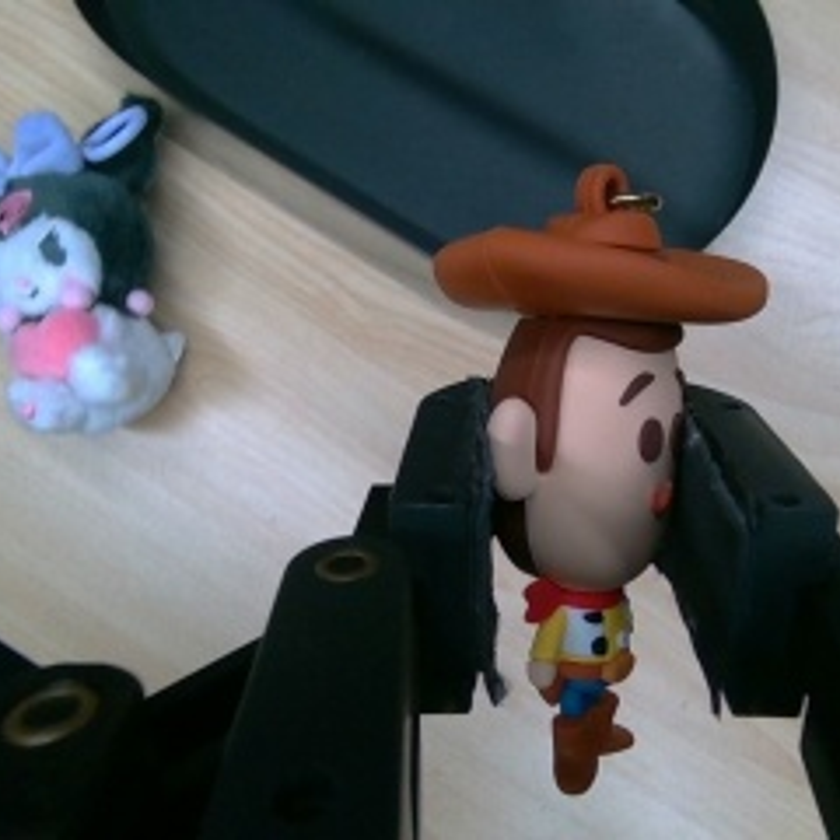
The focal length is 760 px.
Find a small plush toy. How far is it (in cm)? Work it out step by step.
Location: (50, 229)
Endpoints: (44, 112), (93, 433)
Size in pixels = √((93 - 44)² + (433 - 112)²) = 325 px
Physical size ≈ 11.6 cm
Distance = focal length × physical size / size in pixels = 760 × 11.6 / 325 = 27.1 cm
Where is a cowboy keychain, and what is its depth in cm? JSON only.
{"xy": [603, 288], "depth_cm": 8.6}
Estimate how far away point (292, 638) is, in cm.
6.3
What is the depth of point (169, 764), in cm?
6.3
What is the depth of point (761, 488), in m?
0.077
